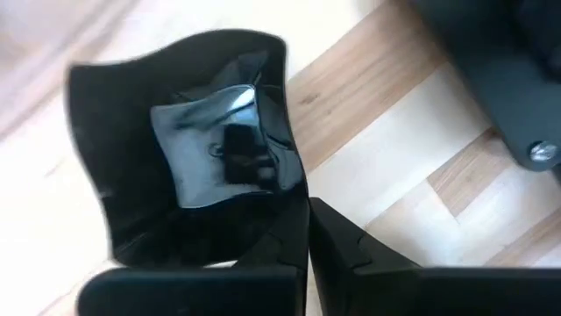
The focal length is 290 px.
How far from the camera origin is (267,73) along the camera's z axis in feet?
0.428

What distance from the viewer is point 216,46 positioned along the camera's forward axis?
0.132m

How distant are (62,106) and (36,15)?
4.1 centimetres

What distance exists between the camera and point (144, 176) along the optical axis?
136mm

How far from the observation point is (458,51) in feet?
0.392

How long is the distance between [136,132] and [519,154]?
177mm

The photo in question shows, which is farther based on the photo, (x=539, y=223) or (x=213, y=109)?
(x=539, y=223)

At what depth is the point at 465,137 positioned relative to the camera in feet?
0.487

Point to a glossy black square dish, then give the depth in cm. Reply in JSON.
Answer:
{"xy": [194, 150], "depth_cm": 12.9}

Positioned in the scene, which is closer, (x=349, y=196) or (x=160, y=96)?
(x=160, y=96)

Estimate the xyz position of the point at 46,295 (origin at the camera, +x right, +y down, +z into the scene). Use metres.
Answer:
(-0.128, 0.074, 0.157)

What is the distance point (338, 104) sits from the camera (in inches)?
5.59

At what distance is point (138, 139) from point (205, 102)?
0.038 metres

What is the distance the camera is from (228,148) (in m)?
0.127

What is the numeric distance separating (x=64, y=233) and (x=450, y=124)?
0.687 ft

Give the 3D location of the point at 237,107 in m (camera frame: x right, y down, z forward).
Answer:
(-0.019, -0.023, 0.125)

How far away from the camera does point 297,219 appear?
0.085m
